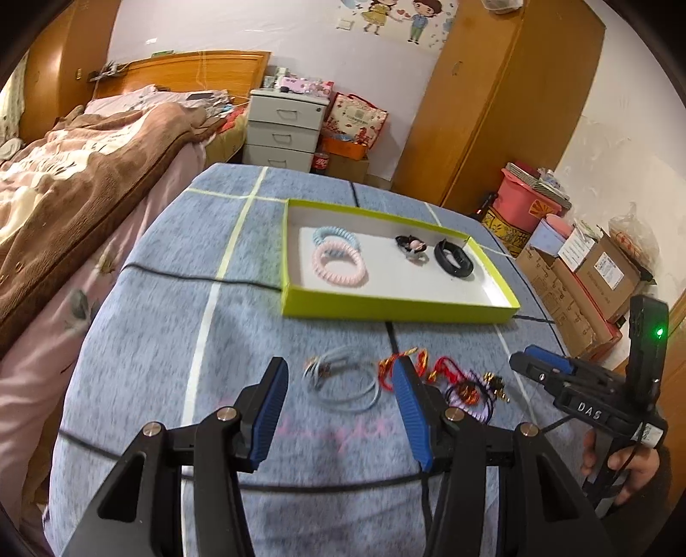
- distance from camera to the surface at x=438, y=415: 76 mm.
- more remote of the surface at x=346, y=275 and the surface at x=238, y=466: The surface at x=346, y=275.
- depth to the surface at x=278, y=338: 196 mm.
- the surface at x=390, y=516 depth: 119 mm.
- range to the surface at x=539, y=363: 170 mm.
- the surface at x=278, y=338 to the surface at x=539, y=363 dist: 218 mm.
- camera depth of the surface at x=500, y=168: 948 mm.
